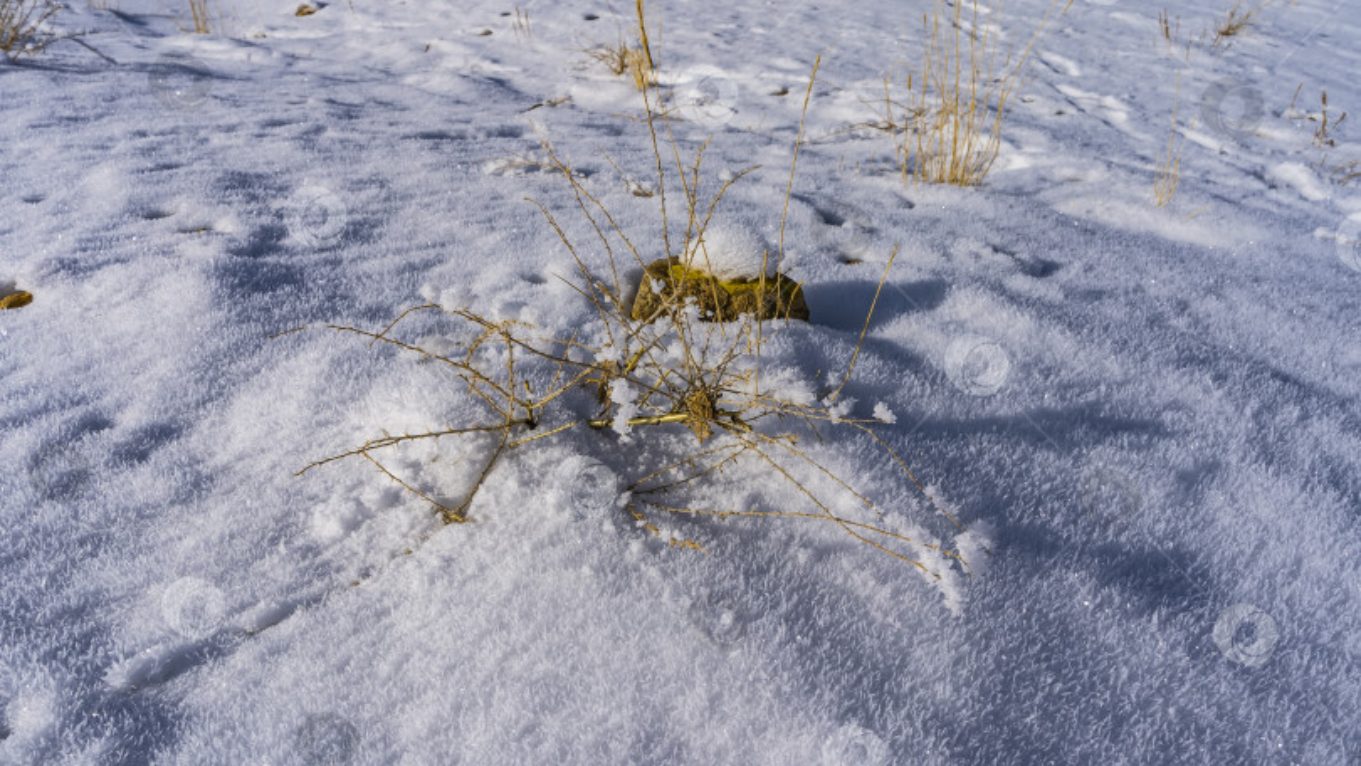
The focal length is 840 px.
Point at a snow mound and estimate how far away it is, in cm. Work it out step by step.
Location: (733, 252)
Edges: (696, 247), (777, 259)
Span in the image = sqrt((777 - 696)**2 + (259 - 247)**2) = 82 px
True span ~ 8.6 cm
Distance from the camera = focal length * true span / span in the image = 840 * 8.6 / 82 = 88.1 cm
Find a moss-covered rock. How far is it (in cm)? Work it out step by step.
Location: (716, 294)
Edges: (639, 288), (807, 303)
Span in the image = sqrt((807 - 639)**2 + (303 - 288)**2) = 169 px
True span ~ 17.5 cm
Distance from the camera = focal length * true span / span in the image = 840 * 17.5 / 169 = 87.0 cm
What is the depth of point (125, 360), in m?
0.794
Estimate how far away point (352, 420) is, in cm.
72.3
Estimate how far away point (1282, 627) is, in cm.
62.9
